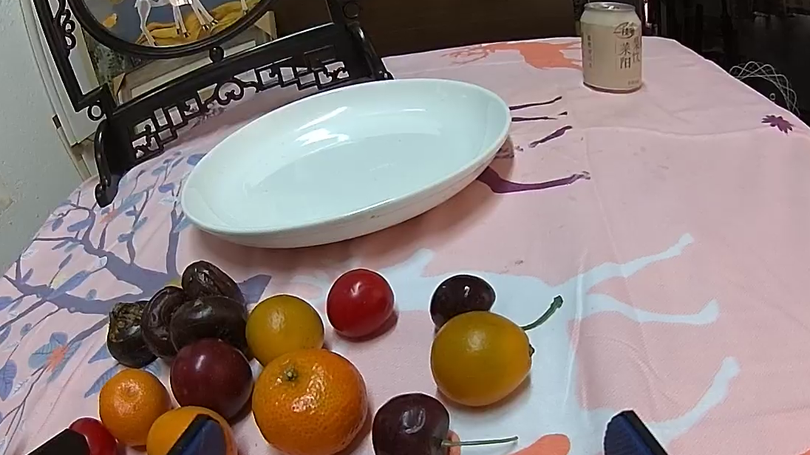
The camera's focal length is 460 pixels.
Edge to edge, how wide is the small yellow-green round fruit at pixel x=480, y=357?
=> 3.7 centimeters.
Where along the depth axis is the white oval plate, counting from the camera?
=> 35.7 centimeters.
Depth reading at the small yellow-green round fruit at pixel x=480, y=357?
=> 16.0 centimeters.
